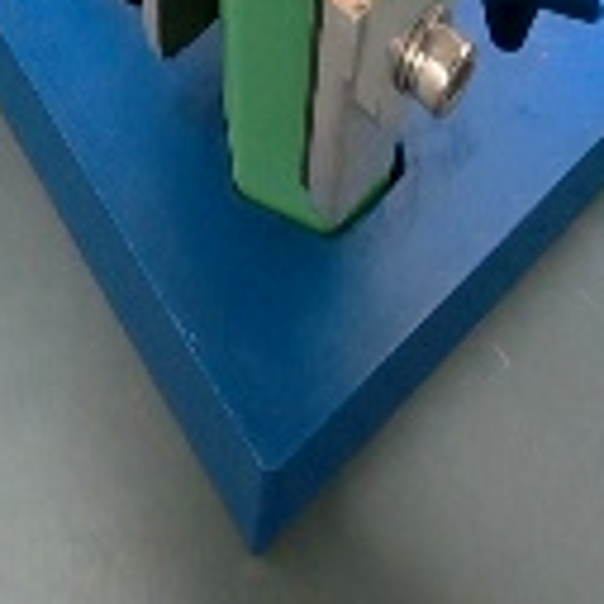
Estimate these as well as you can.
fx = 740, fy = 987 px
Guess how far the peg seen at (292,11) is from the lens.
about 12.2 cm
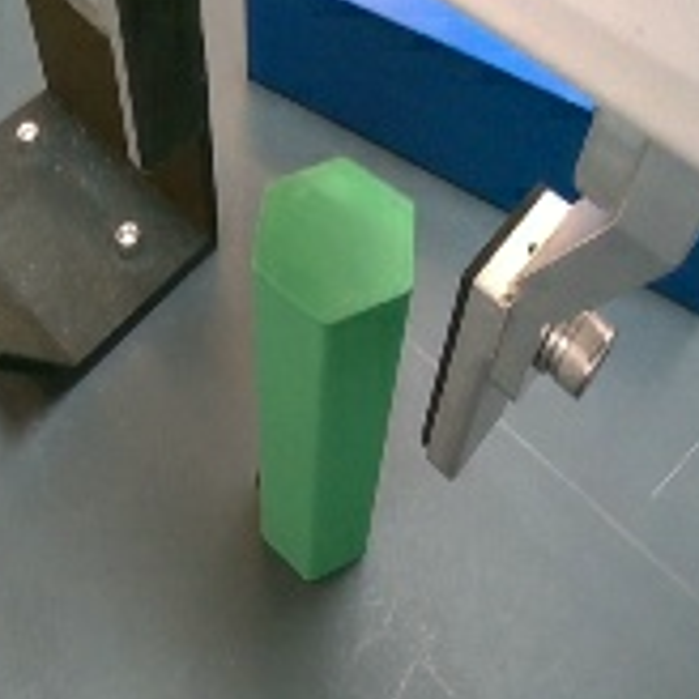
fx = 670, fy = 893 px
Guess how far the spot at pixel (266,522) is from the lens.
about 21.7 cm
